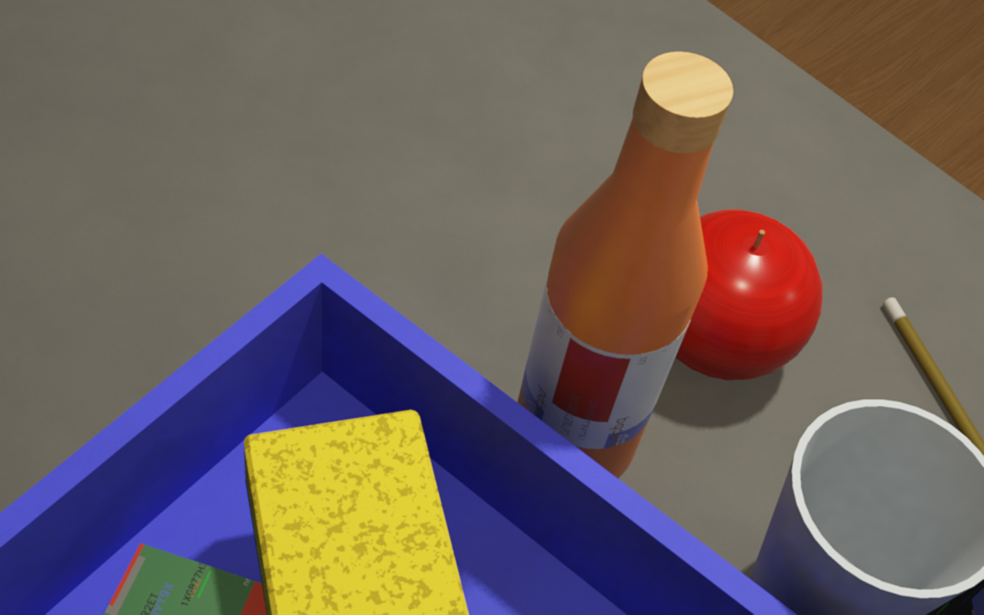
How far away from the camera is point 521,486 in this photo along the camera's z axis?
532 mm

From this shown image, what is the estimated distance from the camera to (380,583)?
0.461m

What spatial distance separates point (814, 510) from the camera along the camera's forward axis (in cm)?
54.9

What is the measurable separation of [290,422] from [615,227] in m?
0.207

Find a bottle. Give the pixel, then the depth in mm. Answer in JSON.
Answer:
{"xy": [629, 270], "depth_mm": 453}

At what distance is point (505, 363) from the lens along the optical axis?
24.16 inches

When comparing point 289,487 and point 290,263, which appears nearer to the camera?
point 289,487

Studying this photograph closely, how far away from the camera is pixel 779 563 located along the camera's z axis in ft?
1.640

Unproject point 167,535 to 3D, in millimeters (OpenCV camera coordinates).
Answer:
(-141, 99, 539)

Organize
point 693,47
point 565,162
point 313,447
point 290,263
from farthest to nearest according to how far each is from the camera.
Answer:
point 693,47, point 565,162, point 290,263, point 313,447

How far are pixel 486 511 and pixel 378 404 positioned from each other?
7.0 centimetres

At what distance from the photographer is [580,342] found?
0.487m

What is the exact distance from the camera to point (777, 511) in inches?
19.63

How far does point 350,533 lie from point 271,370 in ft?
0.352

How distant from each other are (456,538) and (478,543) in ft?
0.033

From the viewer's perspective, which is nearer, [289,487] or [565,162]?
[289,487]

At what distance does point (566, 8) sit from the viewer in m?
0.771

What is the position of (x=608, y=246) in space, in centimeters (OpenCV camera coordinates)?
(4.2, -2.2, 45.3)
